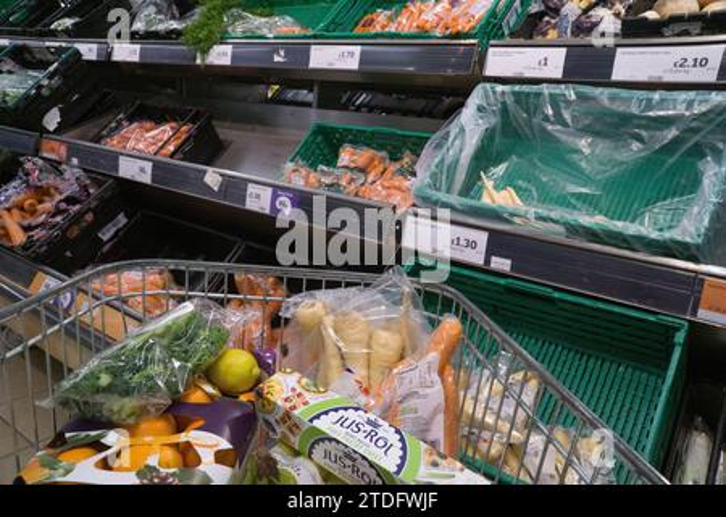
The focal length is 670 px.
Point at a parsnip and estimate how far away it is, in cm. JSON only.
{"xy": [355, 343], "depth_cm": 105.8}
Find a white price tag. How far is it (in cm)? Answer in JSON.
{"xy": [446, 239], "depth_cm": 122.0}
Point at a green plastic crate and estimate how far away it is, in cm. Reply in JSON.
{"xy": [589, 357], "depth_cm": 123.5}
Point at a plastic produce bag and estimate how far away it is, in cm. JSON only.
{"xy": [147, 365], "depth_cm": 93.9}
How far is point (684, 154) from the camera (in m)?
1.335
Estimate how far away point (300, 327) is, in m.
1.102
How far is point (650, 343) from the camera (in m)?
1.149
